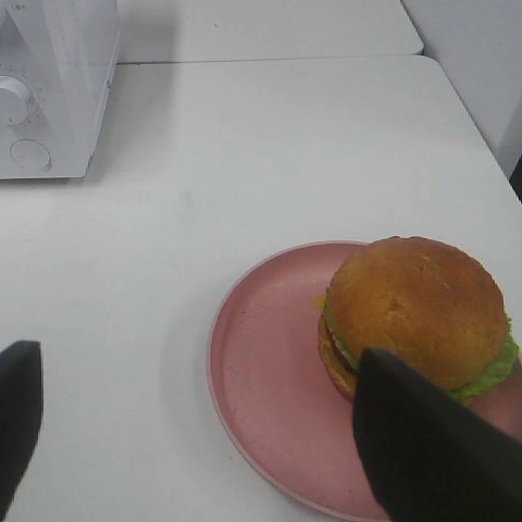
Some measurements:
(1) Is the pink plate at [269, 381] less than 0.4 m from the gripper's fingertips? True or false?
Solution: true
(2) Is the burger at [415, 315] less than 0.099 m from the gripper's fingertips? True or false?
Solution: false
